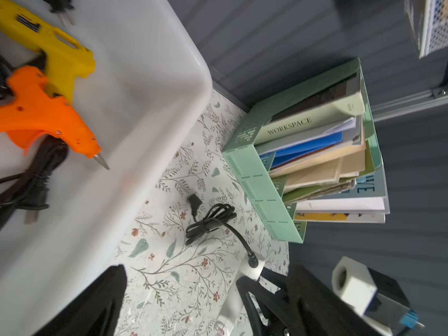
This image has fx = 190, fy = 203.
Suppose a hand presses on the camera-view left side of the orange glue gun at <37, 114> and shoves it sideways; will the orange glue gun at <37, 114> go away from the gripper or toward the gripper? Format: JSON
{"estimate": "toward the gripper"}
If I pad the canvas so the yellow glue gun at <70, 62> ends up centred, which side needs no padding, right or left? Format: JSON
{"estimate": "right"}
If a horizontal line sweeps up the photo from its bottom edge, which would it touch first, the orange glue gun at <37, 114> or the yellow glue gun at <70, 62>? Format: JSON
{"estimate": "the orange glue gun"}
If the photo is cropped starting at the lower edge, would the orange glue gun at <37, 114> be removed before the yellow glue gun at <70, 62>? Format: JSON
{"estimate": "yes"}
